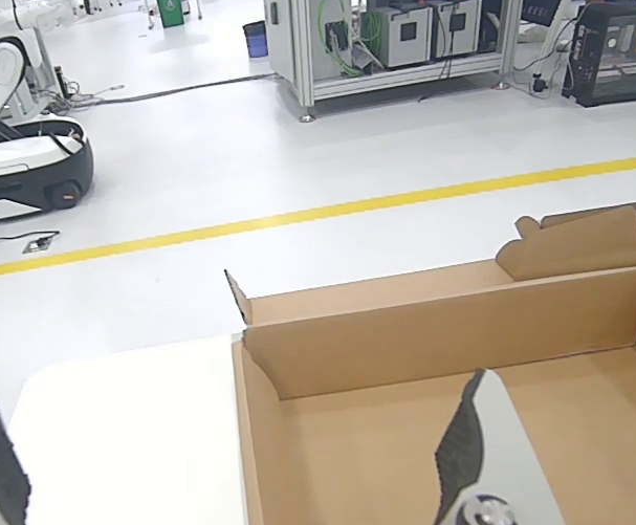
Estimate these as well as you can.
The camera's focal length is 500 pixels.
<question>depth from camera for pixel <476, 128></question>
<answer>~2.75 metres</answer>
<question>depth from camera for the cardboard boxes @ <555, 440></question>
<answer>~0.36 metres</answer>
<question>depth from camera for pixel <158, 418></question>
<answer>~0.40 metres</answer>
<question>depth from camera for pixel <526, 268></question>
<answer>~0.60 metres</answer>
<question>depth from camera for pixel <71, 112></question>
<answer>~3.67 metres</answer>
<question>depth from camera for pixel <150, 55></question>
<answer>~4.77 metres</answer>
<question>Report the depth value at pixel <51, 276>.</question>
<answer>~1.86 metres</answer>
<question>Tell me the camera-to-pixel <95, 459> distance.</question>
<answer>~0.36 metres</answer>
